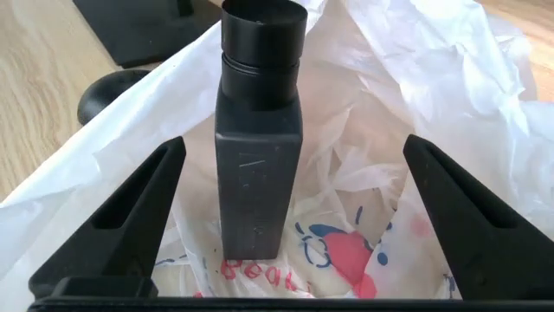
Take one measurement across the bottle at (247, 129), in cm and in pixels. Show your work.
True size ≈ 3.0 cm
Endpoints: (216, 128), (301, 131)
Size in pixels = sqrt((301 - 216)^2 + (131 - 128)^2) = 85 px
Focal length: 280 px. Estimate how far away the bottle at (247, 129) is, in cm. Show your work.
Depth = focal length * true size / size in pixels = 280 * 3.0 / 85 = 9.9 cm
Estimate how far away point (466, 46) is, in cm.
13.4
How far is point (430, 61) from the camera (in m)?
0.150
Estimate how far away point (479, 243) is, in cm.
7.7
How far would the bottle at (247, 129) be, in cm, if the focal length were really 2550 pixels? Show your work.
Depth = focal length * true size / size in pixels = 2550 * 3.0 / 85 = 90.0 cm
